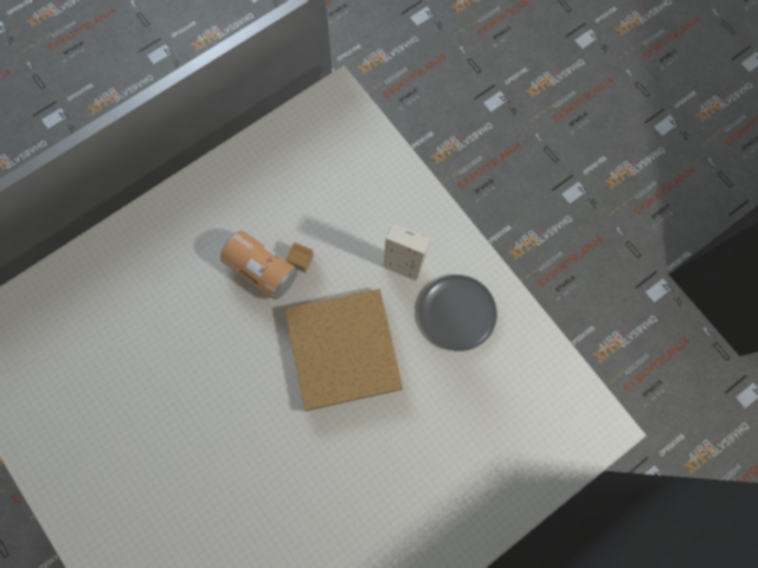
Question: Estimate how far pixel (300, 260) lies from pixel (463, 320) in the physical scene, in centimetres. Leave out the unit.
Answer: 30.1

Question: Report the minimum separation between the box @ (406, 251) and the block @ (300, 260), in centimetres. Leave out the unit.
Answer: 12.4

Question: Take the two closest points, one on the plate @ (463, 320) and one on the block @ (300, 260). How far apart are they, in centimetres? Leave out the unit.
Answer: 20.5

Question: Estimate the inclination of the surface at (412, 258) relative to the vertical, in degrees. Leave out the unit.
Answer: 0

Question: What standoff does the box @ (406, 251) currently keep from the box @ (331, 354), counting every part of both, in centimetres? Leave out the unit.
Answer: 4.3

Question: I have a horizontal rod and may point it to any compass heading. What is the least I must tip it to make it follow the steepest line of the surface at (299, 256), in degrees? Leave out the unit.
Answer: 1

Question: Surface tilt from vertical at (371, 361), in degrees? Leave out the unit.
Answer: 90

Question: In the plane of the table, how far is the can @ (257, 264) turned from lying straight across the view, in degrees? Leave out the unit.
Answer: 36

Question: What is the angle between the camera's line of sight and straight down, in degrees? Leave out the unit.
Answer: 14

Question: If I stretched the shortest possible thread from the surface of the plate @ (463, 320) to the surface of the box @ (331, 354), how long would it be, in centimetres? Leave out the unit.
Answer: 5.6

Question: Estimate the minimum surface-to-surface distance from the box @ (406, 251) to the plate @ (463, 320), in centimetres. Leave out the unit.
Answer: 2.3

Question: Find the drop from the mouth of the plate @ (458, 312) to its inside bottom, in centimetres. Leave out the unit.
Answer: 0.7

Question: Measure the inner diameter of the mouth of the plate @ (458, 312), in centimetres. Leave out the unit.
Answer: 12.9

